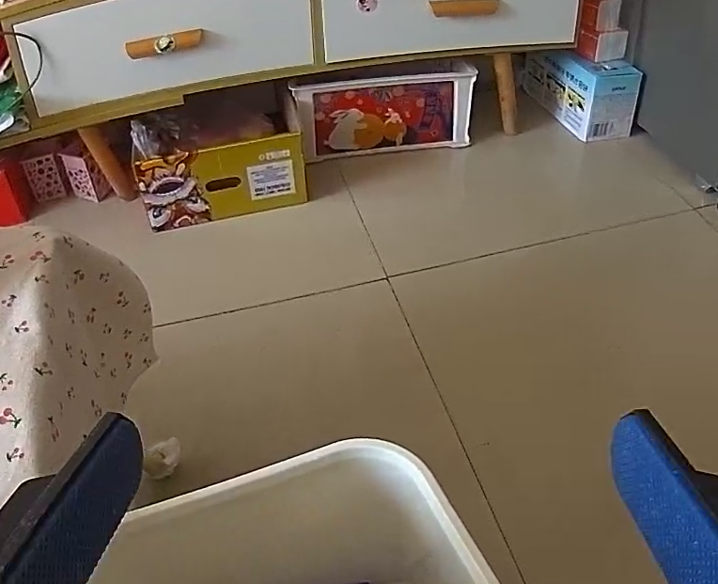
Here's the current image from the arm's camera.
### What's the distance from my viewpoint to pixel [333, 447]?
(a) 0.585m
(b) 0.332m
(b) 0.332m

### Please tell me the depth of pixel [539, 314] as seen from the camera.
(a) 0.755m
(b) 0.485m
(a) 0.755m

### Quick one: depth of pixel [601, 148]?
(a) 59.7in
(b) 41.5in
(b) 41.5in

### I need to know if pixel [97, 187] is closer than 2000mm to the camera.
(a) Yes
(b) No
(a) Yes

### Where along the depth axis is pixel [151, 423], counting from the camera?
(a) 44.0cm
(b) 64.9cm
(b) 64.9cm

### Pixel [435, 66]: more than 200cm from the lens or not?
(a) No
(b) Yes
(a) No

